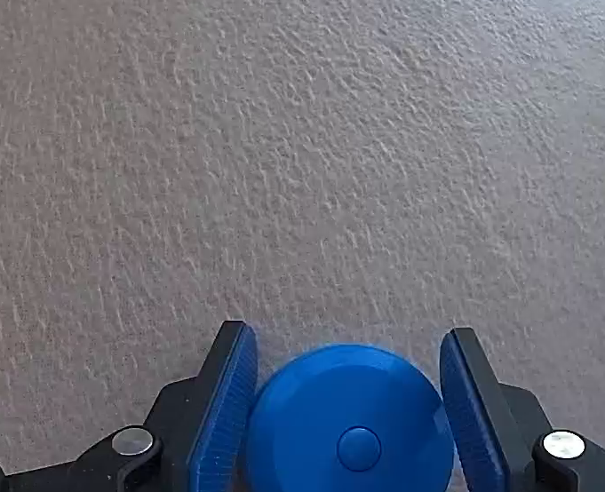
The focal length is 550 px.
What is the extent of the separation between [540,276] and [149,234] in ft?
0.386

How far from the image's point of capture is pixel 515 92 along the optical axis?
189 millimetres

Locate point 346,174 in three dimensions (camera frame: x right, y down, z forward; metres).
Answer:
(0.013, -0.021, 0.156)

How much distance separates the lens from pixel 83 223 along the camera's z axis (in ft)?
0.428

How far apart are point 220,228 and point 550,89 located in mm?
145

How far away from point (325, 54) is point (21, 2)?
4.07 inches

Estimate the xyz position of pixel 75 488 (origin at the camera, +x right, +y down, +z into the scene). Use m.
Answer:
(-0.033, 0.035, 0.068)

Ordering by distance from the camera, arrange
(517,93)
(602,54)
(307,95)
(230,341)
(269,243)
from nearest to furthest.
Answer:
(230,341)
(269,243)
(307,95)
(517,93)
(602,54)

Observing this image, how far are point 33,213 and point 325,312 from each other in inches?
3.12

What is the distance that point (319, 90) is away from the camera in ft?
0.539

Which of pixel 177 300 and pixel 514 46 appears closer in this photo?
pixel 177 300

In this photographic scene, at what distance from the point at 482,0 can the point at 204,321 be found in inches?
6.86

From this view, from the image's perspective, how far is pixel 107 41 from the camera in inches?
5.92

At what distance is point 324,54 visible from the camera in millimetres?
170

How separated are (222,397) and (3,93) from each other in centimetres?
10.7

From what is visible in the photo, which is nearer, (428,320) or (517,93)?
(428,320)

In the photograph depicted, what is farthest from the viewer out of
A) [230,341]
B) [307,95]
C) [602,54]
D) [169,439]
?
[602,54]

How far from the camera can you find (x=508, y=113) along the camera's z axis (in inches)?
7.23

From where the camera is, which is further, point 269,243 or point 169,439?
point 269,243

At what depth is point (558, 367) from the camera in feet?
0.497

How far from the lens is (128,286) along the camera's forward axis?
5.05 inches

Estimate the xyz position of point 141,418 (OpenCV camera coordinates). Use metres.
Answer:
(-0.037, 0.040, 0.118)

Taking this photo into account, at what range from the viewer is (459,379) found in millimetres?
103
